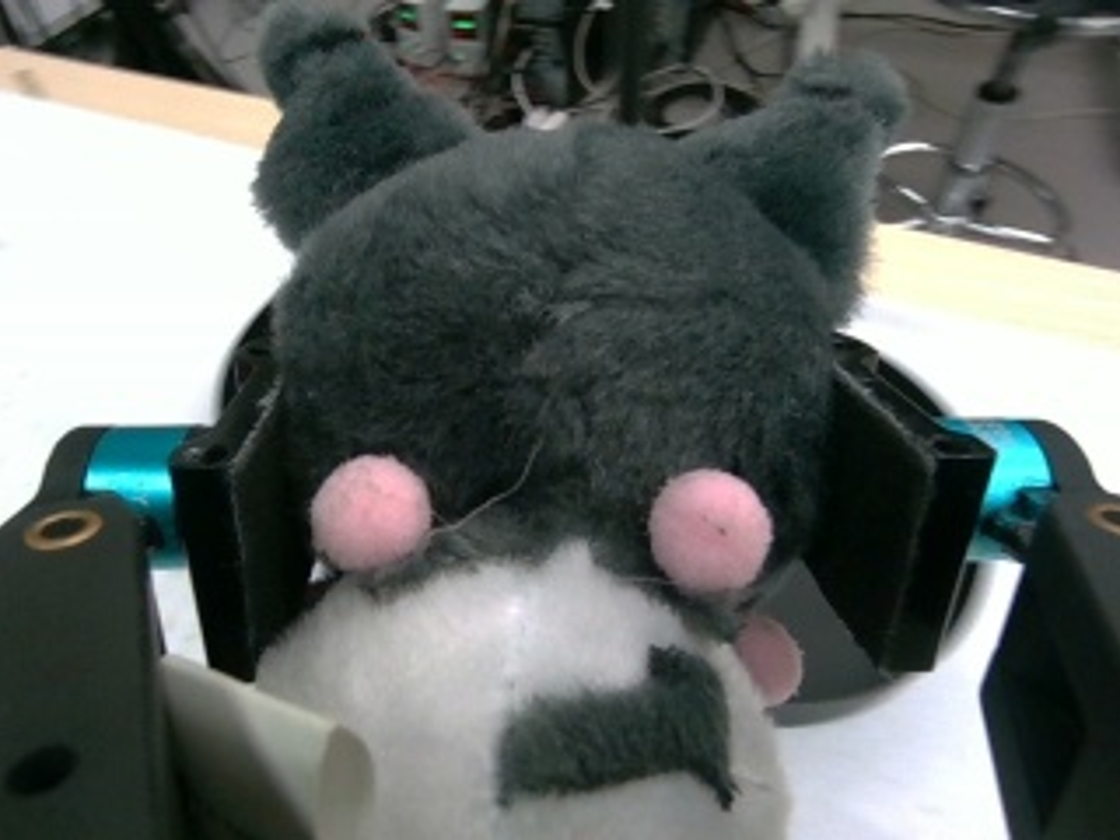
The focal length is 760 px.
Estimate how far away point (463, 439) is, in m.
0.080
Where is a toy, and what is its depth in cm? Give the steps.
Pixel: (565, 299)
Edge pixels: (284, 416), (817, 467)
Span in the image = √((817 − 284)² + (467 − 416)²) = 535 px
Actual span ≈ 6.1 cm
Distance from the camera = focal length × actual span / span in the image = 760 × 6.1 / 535 = 8.7 cm
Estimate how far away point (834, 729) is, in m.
0.237
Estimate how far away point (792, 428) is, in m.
0.085
